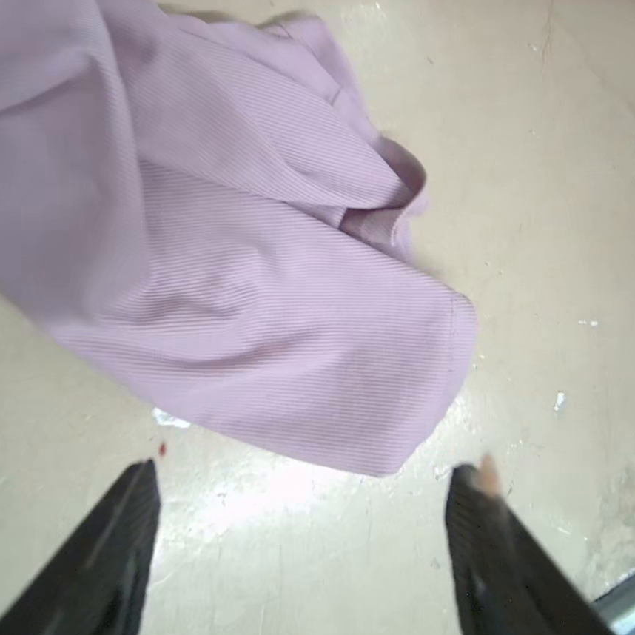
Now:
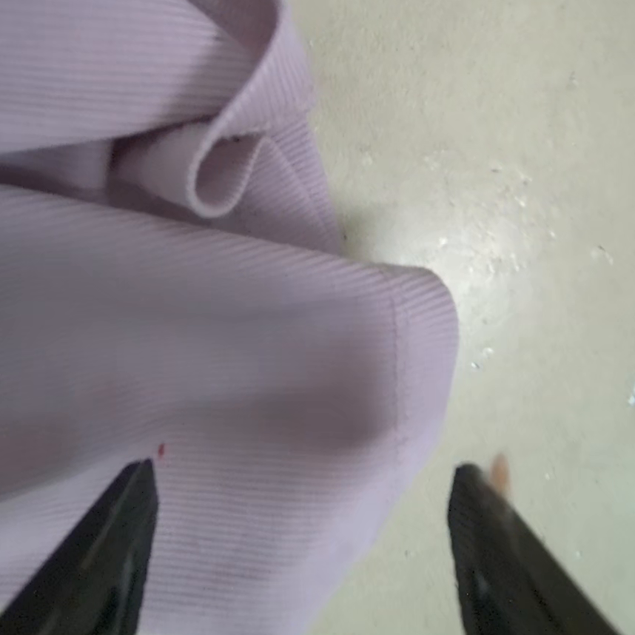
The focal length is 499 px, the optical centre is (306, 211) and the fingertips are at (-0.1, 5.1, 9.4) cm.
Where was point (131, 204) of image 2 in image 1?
[356, 237]
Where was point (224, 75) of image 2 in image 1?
[397, 194]
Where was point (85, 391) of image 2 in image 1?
[333, 317]
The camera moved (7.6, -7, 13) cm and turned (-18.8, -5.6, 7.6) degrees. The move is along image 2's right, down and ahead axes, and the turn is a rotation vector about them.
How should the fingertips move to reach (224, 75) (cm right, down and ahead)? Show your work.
Same point in image 1: (397, 194)
Lens distortion: small
Without the rotation = (397, 194) rotated by (18.8, 5.6, -7.6) degrees = (443, 3)
Disparity in x = 443 - 224 = 219 px
Pixels from centre = 443 - 306 = 137 px
Depth = (focal length * move right - pixels from centre * move ahead) / disparity = (499 * 7.6 - 137 * 13) / 219 = (3792.4 - 1781) / 219 = 2011.4 / 219 = 9.2 cm
Right of the camera ~ -1.5 cm
Down from the camera ~ -2.3 cm
Offset = (right, down, depth) - fingertips = (-1.5, -2.3, 9.2) - (-0.1, 5.1, 9.4) = (-1.4, -7.4, -0.2) cm
Between the fingers? no
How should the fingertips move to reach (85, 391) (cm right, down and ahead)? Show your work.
Same point in image 1: (333, 317)
Lens distortion: small
Without the rotation = (333, 317) rotated by (18.8, 5.6, -7.6) degrees = (385, 144)
Disparity in x = 385 - 85 = 300 px
Pixels from centre = 385 - 306 = 79 px
Depth = (focal length * move right - pixels from centre * move ahead) / disparity = (499 * 7.6 - 79 * 13) / 300 = (3792.4 - 1027) / 300 = 2765.4 / 300 = 9.2 cm
Right of the camera ~ -4.1 cm
Down from the camera ~ 3.1 cm
Offset = (right, down, depth) - fingertips = (-4.1, 3.1, 9.2) - (-0.1, 5.1, 9.4) = (-4.0, -2.0, -0.2) cm
Between the fingers? no
